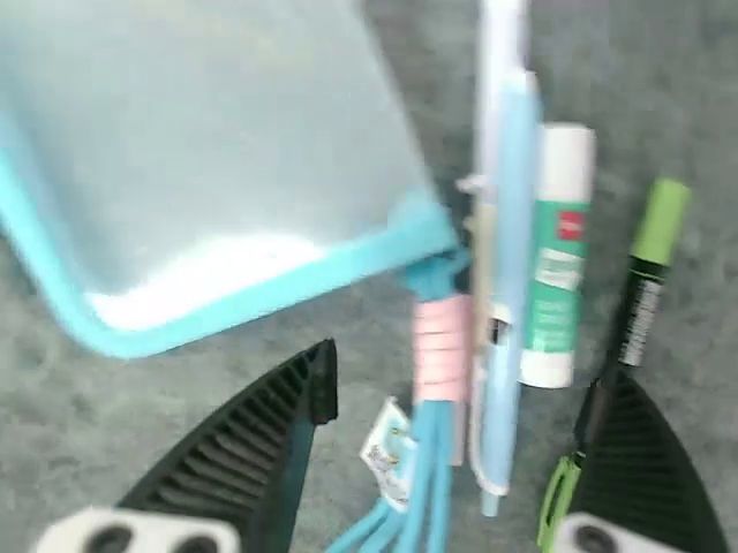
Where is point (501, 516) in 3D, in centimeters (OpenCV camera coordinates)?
(4.5, 9.1, 19.8)

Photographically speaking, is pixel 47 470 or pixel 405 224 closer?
pixel 405 224

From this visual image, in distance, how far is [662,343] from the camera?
18.5 cm

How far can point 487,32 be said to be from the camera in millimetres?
162

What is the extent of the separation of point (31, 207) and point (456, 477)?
0.177 m

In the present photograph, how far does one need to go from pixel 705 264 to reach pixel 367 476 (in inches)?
5.58

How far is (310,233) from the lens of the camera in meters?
0.178

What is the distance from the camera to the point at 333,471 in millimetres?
196

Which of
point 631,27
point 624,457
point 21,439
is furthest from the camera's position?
point 21,439

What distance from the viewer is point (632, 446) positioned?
0.095 m

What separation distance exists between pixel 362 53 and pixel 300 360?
0.103 meters

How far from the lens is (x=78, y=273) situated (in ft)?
0.593

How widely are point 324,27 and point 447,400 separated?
0.128 m

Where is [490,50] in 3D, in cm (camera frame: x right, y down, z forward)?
(3.4, -7.0, 16.2)

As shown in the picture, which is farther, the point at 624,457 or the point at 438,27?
the point at 438,27

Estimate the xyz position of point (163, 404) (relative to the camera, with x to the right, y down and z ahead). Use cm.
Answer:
(-8.0, 4.7, 19.1)

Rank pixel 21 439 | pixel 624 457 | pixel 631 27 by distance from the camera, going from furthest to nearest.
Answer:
pixel 21 439 > pixel 631 27 > pixel 624 457

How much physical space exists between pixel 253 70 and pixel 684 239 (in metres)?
0.154

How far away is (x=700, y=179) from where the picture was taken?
6.81 inches

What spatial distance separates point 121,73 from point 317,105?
64mm

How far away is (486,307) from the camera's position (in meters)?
0.170

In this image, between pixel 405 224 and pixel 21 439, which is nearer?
pixel 405 224

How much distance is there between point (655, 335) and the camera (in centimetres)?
18.4
